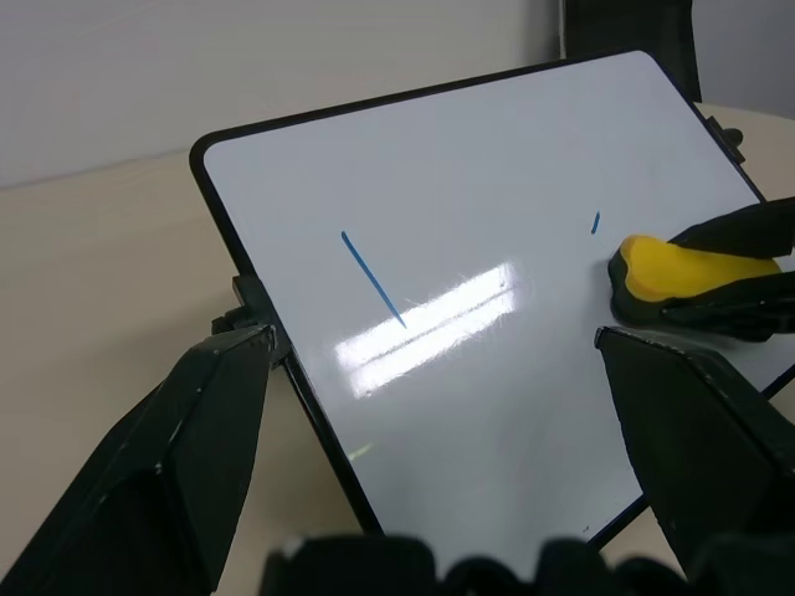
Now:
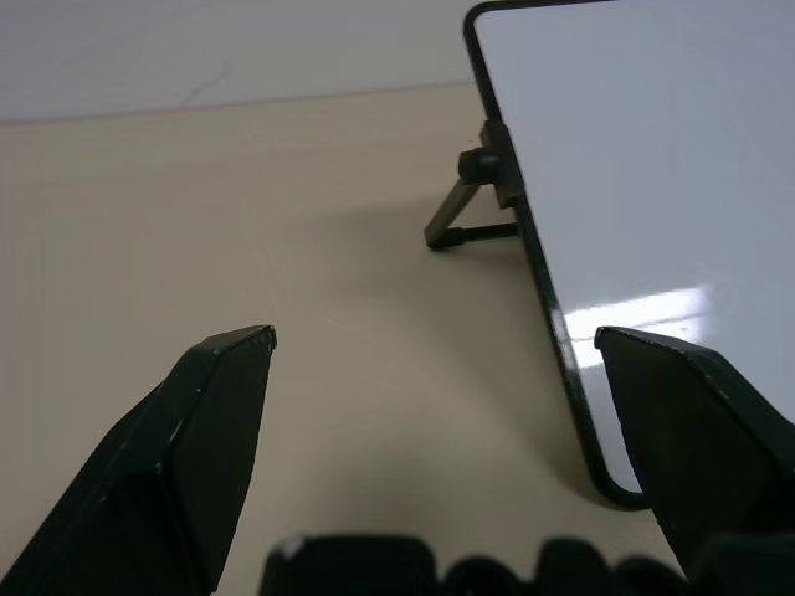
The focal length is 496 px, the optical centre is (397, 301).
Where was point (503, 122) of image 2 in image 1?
[257, 275]
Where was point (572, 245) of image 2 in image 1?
[352, 400]
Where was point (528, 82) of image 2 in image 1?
[274, 227]
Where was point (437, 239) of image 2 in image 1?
hidden
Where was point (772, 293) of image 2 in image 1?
[544, 389]
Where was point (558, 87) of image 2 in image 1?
[307, 225]
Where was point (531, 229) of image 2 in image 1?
[307, 394]
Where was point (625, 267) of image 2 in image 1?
[410, 407]
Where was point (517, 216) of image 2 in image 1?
[291, 381]
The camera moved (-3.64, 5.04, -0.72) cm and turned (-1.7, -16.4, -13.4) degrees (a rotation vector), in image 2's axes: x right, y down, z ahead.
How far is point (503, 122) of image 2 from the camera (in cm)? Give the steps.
Match in image 1: (257, 275)
Lens distortion: small
Corrected for the turn = (257, 275) rotated by (1.7, 16.4, 13.4) degrees = (412, 247)
Shift in y = 247 - 122 = 125 px
Pixels from centre = 247 - 301 = -54 px
Depth = (focal length · move down - pixels from centre · move ahead) / shift = (496 · 5.04 - (-54) · (-0.72)) / 125 = (2499.84 - 38.88) / 125 = 2460.96 / 125 = 19.7 cm
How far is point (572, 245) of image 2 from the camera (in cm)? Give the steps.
Match in image 1: (352, 400)
Lens distortion: small
Corrected for the turn = (352, 400) rotated by (1.7, 16.4, 13.4) degrees = (474, 389)
Shift in y = 389 - 245 = 144 px
Pixels from centre = 389 - 301 = 88 px
Depth = (focal length · move down - pixels from centre · move ahead) / shift = (496 · 5.04 - 88 · (-0.72)) / 144 = (2499.84 - (-63.36)) / 144 = 2563.2 / 144 = 17.8 cm
